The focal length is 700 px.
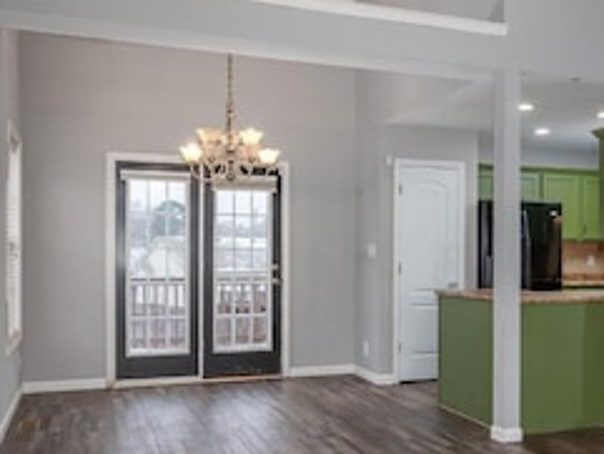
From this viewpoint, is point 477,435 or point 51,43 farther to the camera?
point 51,43

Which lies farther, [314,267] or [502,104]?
[314,267]

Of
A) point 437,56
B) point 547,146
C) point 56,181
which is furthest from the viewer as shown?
point 547,146

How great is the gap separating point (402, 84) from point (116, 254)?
3073 mm

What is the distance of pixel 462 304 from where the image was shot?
16.9 ft

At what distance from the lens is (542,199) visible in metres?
8.21

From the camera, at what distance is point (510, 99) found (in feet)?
14.6

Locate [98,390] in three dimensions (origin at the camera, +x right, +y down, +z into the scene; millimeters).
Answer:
(-1804, 1505, 6568)

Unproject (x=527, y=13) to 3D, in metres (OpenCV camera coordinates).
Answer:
(1.48, -1.37, 4.48)

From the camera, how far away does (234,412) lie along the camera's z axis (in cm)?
548

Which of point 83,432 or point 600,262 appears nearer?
point 83,432

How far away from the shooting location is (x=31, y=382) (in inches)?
257

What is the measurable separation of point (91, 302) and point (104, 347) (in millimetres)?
433

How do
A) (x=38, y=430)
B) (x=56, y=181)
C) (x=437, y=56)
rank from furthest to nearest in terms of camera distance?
(x=56, y=181) > (x=38, y=430) > (x=437, y=56)

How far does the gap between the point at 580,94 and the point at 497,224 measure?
140 centimetres

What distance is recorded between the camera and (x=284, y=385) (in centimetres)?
660

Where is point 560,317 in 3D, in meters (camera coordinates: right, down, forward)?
(1.81, 0.63, 4.65)

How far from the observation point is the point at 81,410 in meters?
5.73

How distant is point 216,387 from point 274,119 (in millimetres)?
2680

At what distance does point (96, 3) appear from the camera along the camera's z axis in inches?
148

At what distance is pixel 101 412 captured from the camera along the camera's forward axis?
5.62 metres

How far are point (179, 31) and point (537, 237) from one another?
455 centimetres

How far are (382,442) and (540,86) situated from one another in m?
2.70
